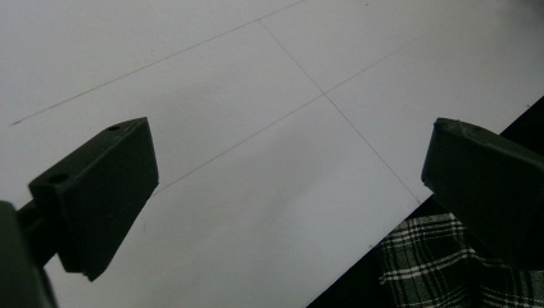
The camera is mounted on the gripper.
(1) How far off is the spot at pixel (291,145) from whoever took this picture (cm)? Format: JSON
Solution: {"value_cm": 20.2}
(2) What's the camera's distance to the spot at pixel (349,220) (cm)? Format: JSON
Solution: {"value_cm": 18.6}
(3) Which object has the greater depth, the spot at pixel (196,158) or the spot at pixel (203,295)? Format: JSON
Solution: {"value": "spot at pixel (196,158)"}
(4) how far away is the spot at pixel (168,36) from the camera in this shot
Report lengths in cm. Format: JSON
Solution: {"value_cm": 22.8}
(5) How far from the camera would you say the spot at pixel (521,126) is (cm)? Format: JSON
Solution: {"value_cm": 24.1}
(6) please estimate depth for the spot at pixel (524,14)
Report lengths in cm. Format: JSON
Solution: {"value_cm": 29.4}
